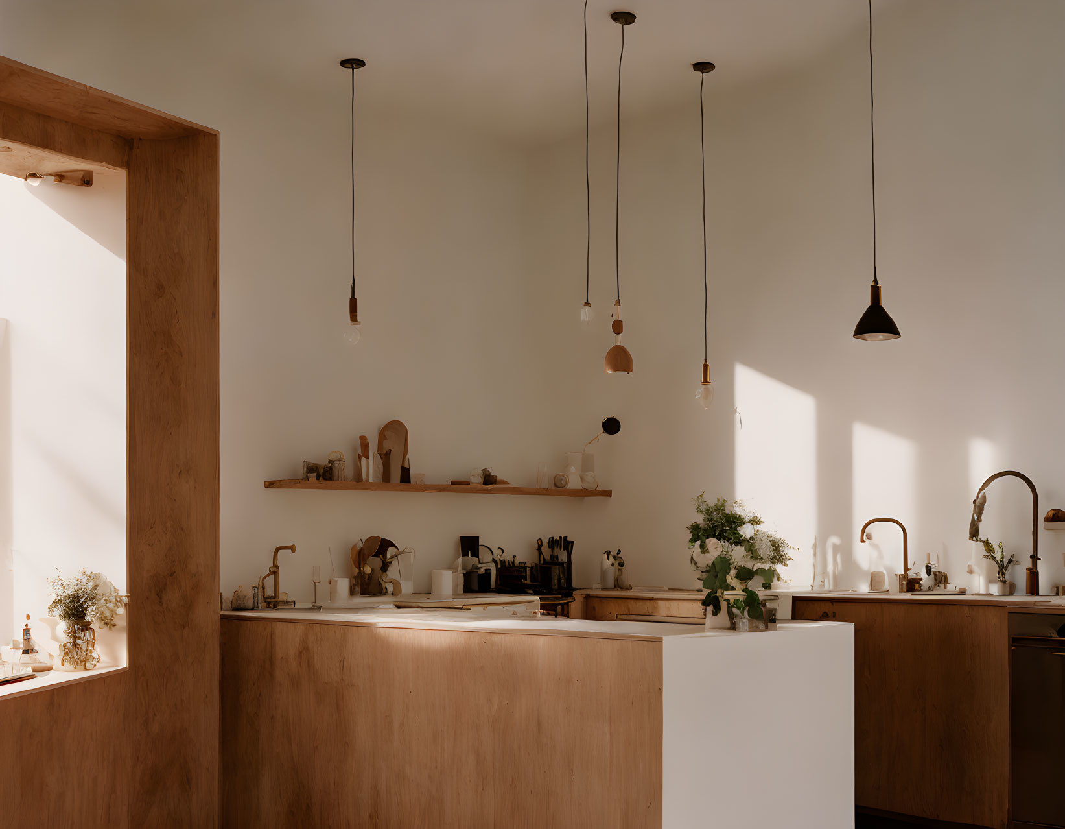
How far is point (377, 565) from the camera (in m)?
5.859
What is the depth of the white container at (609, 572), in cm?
686.7
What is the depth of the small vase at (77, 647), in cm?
406.6
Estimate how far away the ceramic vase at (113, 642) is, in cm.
422.3
